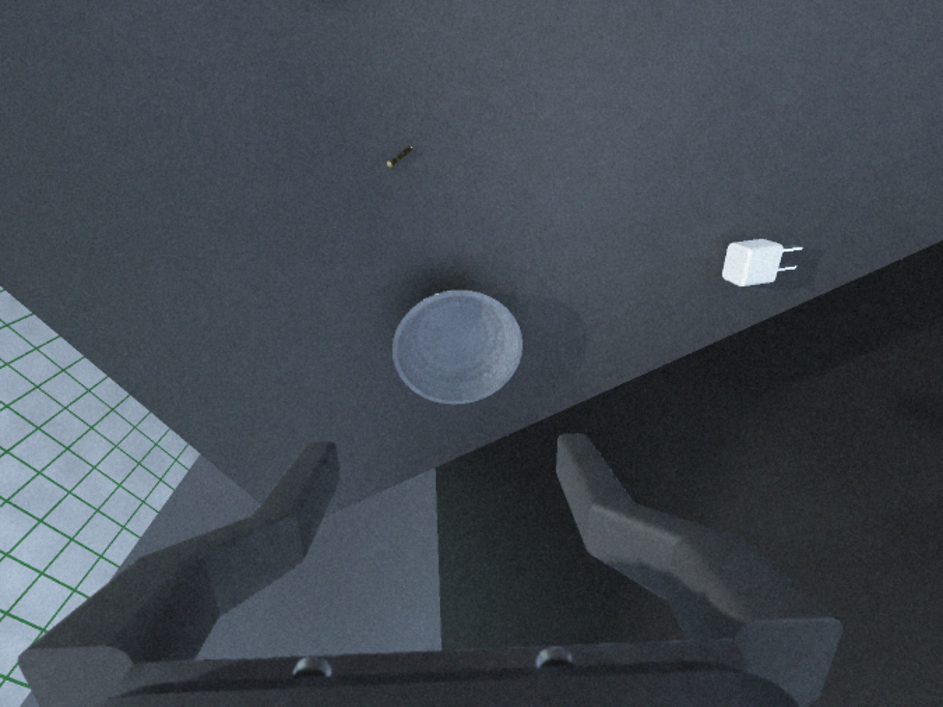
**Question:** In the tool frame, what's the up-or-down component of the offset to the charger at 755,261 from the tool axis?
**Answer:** up 4.7 cm

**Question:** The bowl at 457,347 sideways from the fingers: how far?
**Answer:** right 0.3 cm

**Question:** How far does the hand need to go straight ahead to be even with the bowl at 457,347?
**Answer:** roughly 14.1 cm

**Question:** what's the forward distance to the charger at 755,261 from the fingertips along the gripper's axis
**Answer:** roughly 12.9 cm

